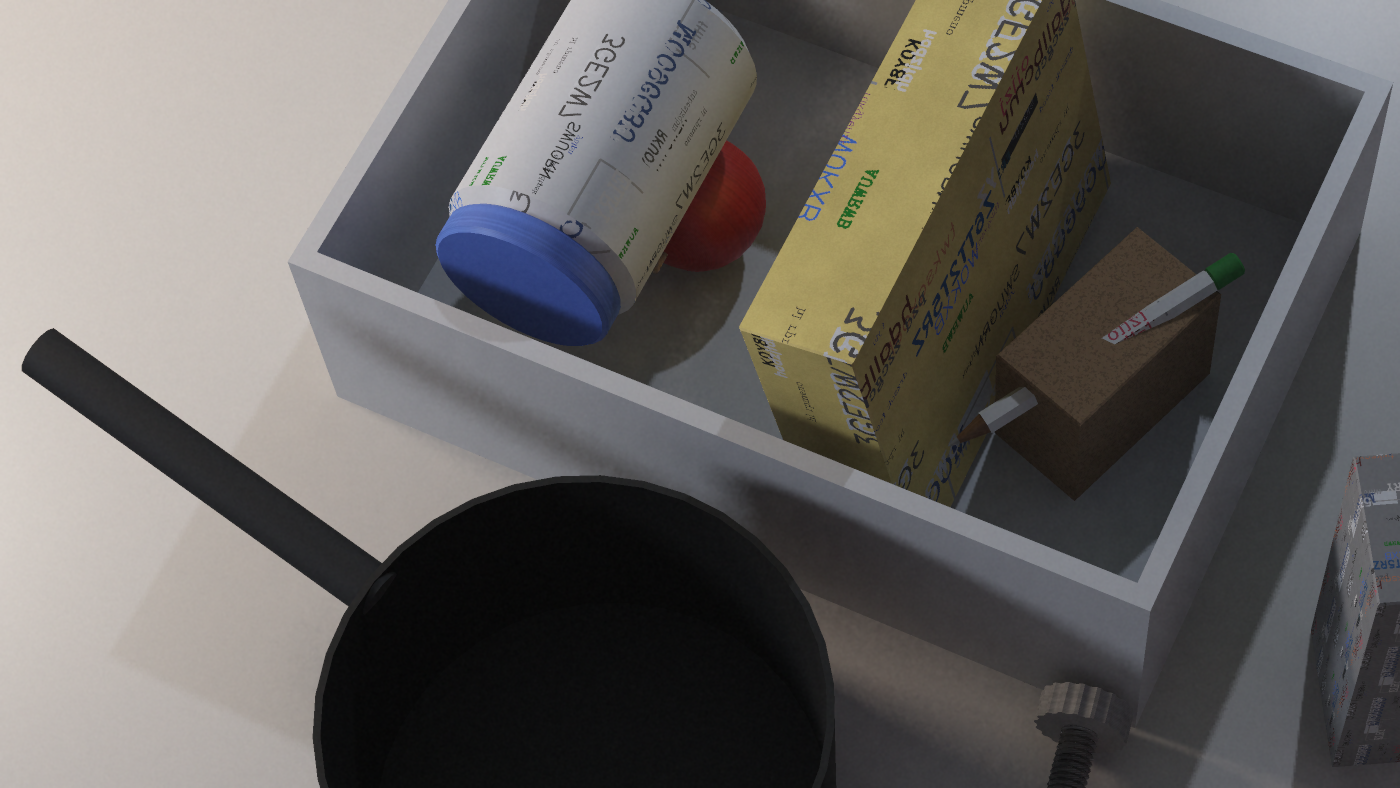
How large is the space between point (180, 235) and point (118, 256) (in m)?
0.030

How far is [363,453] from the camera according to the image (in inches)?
55.69

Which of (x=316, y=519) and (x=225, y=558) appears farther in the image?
(x=225, y=558)

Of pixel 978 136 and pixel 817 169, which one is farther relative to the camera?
pixel 817 169

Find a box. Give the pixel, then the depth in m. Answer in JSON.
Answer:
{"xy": [1102, 375], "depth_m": 1.322}

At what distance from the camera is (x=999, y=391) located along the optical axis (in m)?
1.355

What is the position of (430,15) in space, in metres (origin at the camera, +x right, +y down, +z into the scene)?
(-0.127, -0.179, 1.520)

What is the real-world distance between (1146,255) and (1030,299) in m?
0.062

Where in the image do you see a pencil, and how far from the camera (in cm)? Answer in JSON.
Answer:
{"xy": [1119, 334], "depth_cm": 132.9}

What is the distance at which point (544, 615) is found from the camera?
4.488 ft

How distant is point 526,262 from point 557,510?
0.101 m

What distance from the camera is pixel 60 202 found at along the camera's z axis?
148.6 cm

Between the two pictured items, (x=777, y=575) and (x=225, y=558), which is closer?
(x=777, y=575)

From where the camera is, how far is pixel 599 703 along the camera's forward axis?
53.05 inches

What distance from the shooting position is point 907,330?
1265 millimetres

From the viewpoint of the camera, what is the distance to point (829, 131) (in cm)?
147.1

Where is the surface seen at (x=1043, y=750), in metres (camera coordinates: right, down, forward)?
(0.142, 0.147, 1.328)

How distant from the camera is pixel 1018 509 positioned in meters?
1.376

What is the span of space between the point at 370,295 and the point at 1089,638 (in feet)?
1.054
